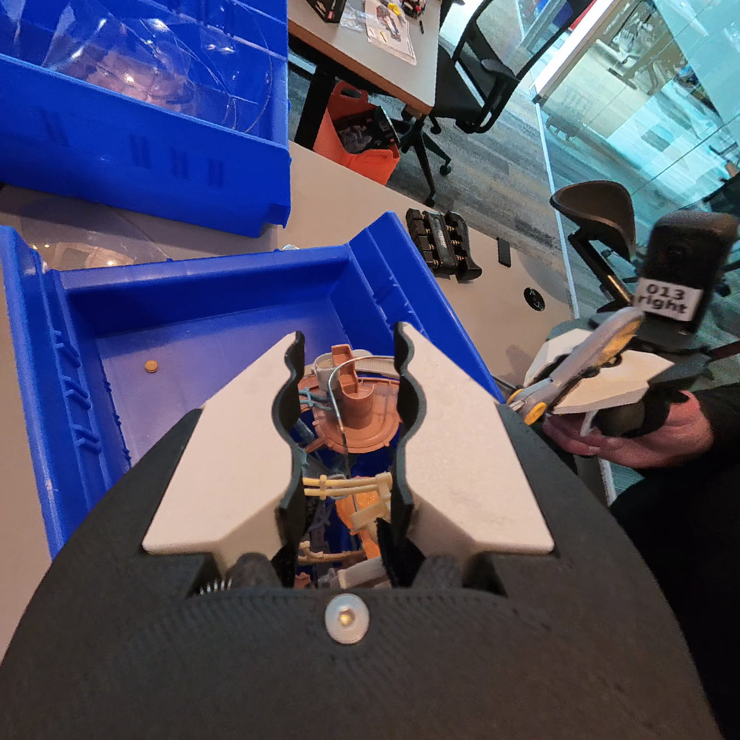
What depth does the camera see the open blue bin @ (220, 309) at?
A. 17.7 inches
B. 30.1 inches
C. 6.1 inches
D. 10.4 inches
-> D
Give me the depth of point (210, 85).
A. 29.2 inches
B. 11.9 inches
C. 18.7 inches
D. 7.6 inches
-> B
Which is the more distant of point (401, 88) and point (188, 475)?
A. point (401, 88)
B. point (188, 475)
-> A
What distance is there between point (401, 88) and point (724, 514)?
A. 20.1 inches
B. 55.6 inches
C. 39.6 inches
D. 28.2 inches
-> B
